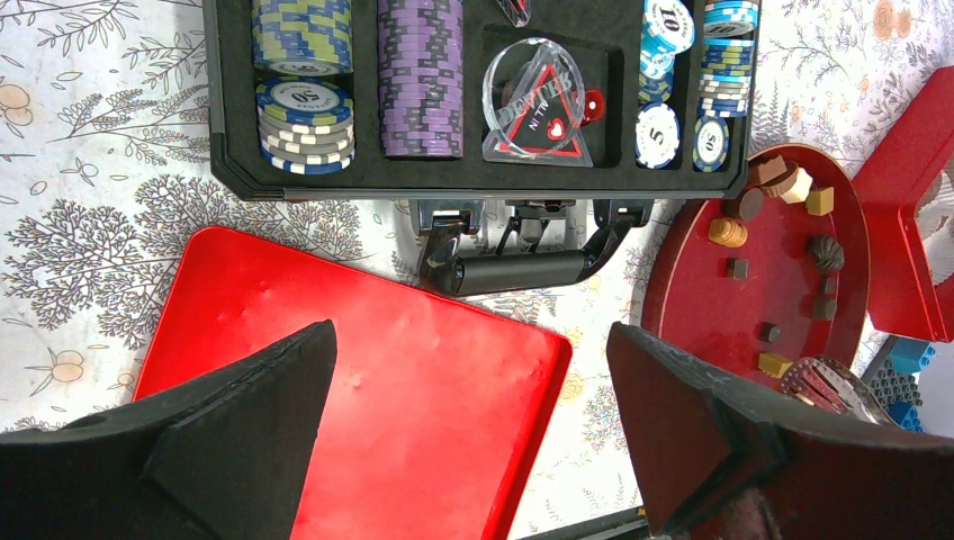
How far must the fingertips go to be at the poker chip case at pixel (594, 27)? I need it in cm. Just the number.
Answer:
20.3
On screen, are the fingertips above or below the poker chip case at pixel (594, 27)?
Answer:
below
